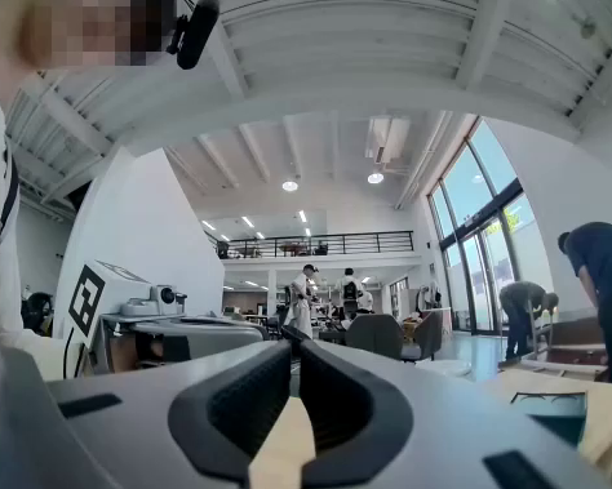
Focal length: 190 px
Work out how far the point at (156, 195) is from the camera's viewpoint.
approx. 8.3 ft

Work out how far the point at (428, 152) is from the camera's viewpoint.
approx. 14.5 ft

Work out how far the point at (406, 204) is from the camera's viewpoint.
approx. 21.5 ft

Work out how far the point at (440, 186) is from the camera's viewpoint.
approx. 15.3 ft

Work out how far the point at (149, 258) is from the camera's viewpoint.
approx. 7.7 ft

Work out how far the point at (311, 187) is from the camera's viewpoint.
approx. 23.6 ft

